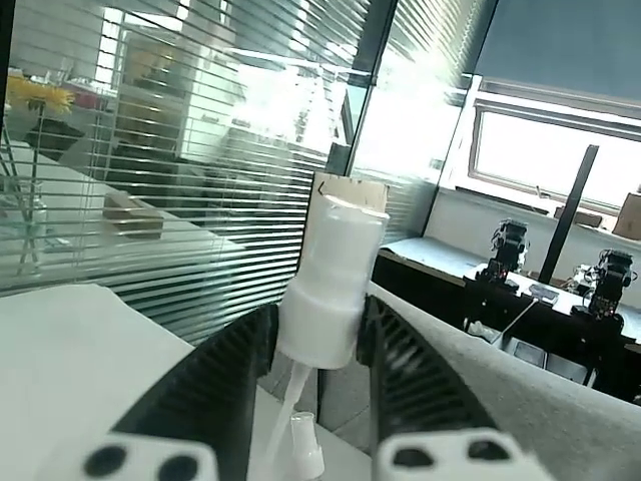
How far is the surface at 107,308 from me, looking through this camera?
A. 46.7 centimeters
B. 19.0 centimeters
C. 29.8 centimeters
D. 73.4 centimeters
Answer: D
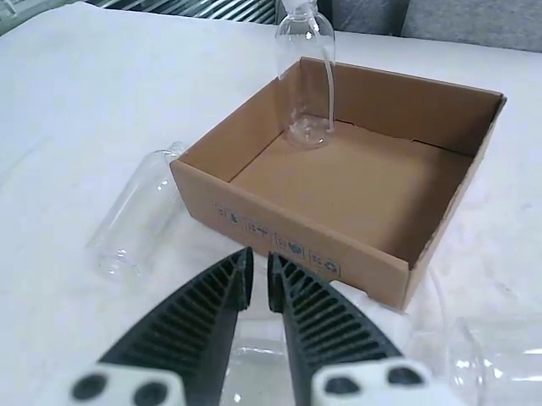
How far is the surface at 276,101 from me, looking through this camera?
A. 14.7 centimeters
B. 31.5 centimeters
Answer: B
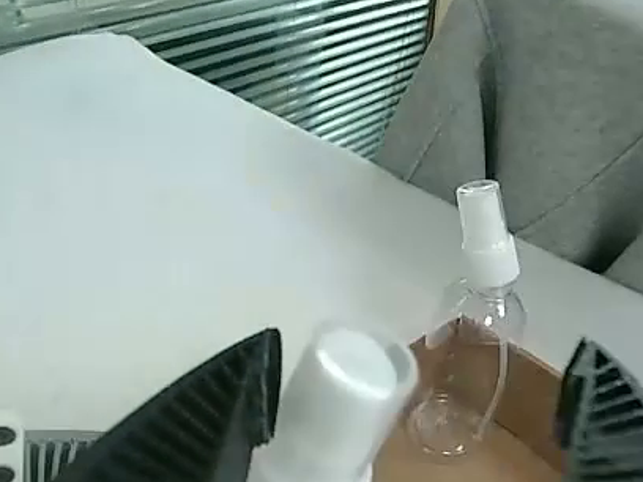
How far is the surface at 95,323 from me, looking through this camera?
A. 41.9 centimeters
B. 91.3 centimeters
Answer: A
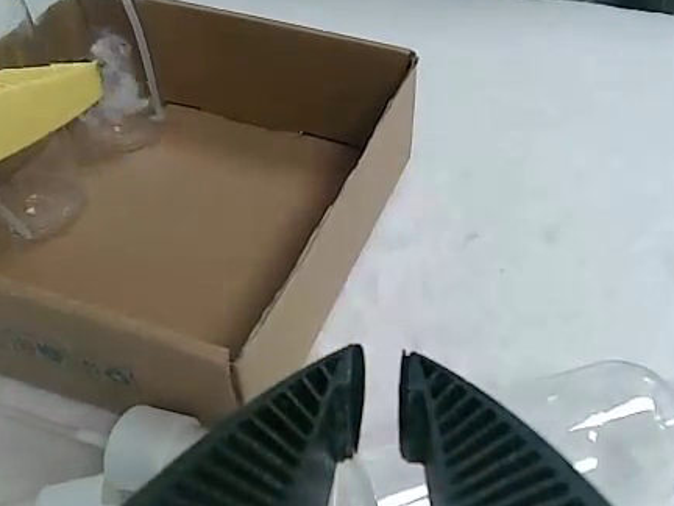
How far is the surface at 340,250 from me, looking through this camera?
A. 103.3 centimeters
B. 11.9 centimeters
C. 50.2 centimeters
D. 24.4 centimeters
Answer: D
